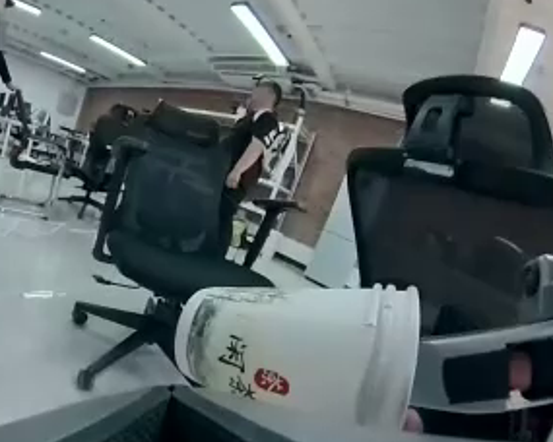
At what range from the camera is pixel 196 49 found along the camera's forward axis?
4.63 m

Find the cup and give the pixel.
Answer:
(295, 347)

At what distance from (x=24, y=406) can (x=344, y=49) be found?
4475 millimetres

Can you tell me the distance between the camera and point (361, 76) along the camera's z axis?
168.41 inches

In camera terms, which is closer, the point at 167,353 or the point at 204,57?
the point at 167,353

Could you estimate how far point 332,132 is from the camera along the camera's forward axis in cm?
468.7

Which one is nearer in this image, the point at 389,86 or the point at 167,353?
the point at 167,353

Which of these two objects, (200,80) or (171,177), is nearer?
(171,177)

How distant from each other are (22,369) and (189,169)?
1.06m

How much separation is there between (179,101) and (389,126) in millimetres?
3755

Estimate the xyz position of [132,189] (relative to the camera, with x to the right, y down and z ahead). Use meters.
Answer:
(-0.566, -0.141, 1.084)

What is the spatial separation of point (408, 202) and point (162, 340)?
86.2cm

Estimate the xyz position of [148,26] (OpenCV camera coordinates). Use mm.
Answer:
(-1786, -3212, 3980)

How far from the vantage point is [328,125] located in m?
4.71

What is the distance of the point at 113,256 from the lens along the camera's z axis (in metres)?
0.70

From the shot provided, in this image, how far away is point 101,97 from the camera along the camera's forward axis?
546.8 centimetres

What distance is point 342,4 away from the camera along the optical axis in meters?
2.84

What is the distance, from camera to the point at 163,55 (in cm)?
483.2
